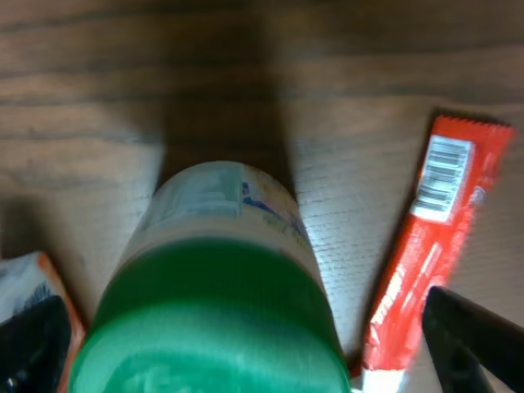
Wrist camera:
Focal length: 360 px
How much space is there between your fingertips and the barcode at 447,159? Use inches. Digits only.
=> 4.0
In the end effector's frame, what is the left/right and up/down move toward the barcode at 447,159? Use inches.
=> right: 3.2 / up: 1.1
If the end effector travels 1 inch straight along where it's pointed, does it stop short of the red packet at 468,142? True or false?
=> true
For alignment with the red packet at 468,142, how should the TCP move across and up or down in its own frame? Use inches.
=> right: 3.5 / up: 1.3
